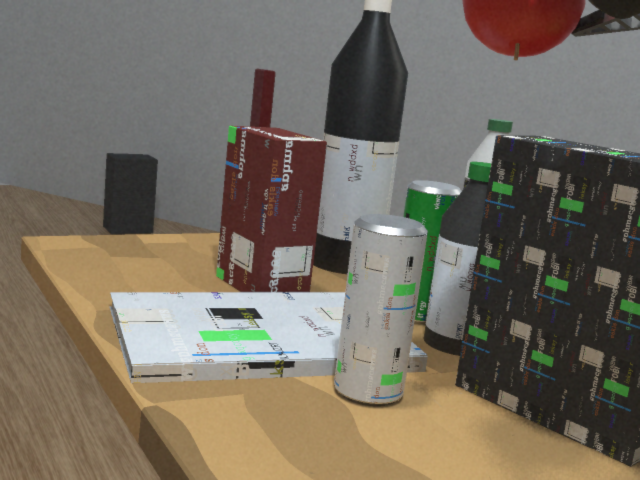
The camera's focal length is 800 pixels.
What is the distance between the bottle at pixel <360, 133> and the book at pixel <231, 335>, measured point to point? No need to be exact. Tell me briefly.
Roughly 325 mm.
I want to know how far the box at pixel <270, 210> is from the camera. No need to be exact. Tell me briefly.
Close to 758 mm.
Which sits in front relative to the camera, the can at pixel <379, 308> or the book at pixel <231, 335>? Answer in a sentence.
The can is nearer the lens.
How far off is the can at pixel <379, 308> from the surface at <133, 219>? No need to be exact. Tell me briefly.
approx 3545 mm
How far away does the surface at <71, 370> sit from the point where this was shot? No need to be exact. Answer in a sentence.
It's 2355 mm away.
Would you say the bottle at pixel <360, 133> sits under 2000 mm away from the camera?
yes
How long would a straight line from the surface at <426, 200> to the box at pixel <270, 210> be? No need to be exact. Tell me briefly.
approx 148 mm
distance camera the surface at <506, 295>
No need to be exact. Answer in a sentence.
It's 593 mm away.
